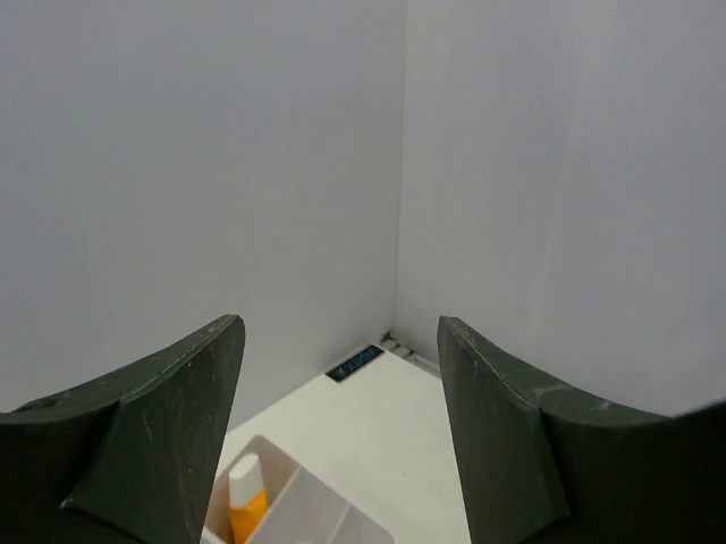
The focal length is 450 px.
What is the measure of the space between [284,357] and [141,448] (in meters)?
0.567

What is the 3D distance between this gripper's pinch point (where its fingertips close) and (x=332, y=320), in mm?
546

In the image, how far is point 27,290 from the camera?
376 mm

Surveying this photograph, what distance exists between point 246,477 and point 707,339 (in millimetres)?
498

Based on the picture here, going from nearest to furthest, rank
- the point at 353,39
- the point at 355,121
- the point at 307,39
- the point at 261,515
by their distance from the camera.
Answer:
1. the point at 261,515
2. the point at 307,39
3. the point at 353,39
4. the point at 355,121

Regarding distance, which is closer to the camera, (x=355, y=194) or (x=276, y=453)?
(x=276, y=453)

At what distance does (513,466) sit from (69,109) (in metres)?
0.414

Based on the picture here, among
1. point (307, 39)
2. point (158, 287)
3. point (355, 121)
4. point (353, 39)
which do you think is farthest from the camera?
point (355, 121)

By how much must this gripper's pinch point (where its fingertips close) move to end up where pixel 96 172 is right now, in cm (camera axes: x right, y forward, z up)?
(-21.9, 23.6, 10.7)

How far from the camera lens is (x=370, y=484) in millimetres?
523

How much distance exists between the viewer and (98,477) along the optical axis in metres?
0.068

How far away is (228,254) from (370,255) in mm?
259

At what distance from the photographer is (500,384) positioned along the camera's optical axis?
88 millimetres

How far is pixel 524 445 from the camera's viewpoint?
0.074 metres

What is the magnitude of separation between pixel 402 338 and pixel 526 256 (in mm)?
304

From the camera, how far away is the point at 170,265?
1.525ft

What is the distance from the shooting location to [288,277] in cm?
59.5

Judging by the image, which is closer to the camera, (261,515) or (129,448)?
(129,448)

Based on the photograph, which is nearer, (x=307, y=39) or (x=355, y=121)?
(x=307, y=39)

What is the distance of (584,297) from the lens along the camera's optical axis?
1.844 feet

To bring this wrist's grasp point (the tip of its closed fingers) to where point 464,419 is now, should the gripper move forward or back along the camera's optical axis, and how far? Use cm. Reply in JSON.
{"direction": "back", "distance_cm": 3.5}

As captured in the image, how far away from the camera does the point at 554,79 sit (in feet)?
1.657

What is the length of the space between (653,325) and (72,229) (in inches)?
24.35

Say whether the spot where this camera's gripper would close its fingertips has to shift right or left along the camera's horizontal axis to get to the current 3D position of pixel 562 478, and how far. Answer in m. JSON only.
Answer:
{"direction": "right", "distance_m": 0.034}

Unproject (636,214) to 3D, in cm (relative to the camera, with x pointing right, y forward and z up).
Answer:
(31.5, 49.2, 6.9)

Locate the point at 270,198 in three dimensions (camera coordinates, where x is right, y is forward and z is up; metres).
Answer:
(-0.100, 0.531, 0.093)

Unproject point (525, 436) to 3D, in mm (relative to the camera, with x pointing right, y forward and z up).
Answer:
(28, 73, -26)
